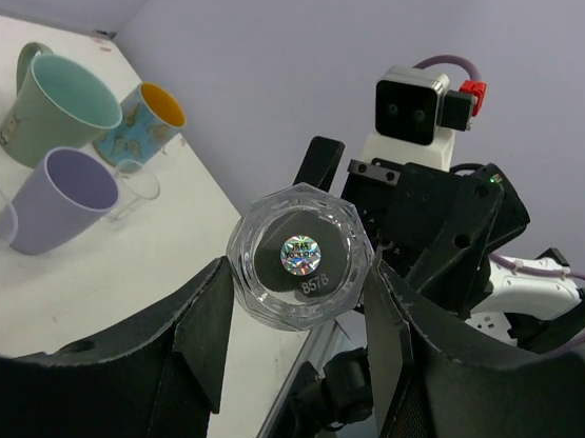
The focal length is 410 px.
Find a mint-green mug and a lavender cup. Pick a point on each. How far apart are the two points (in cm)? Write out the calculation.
Mint-green mug: at (50, 123), depth: about 44.1 cm
Lavender cup: at (65, 168), depth: about 42.1 cm
Gap across the image: about 6.0 cm
Depth gap = 44.1 - 42.1 = 2.0 cm
Straight-line distance = sqrt(gap across the image^2 + depth gap^2) = sqrt(6.0^2 + 2.0^2) = 6.3 cm
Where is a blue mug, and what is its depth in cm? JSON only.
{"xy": [155, 118], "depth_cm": 56.5}
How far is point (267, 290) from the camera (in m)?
0.14
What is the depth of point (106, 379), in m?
0.04
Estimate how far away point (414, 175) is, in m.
0.25
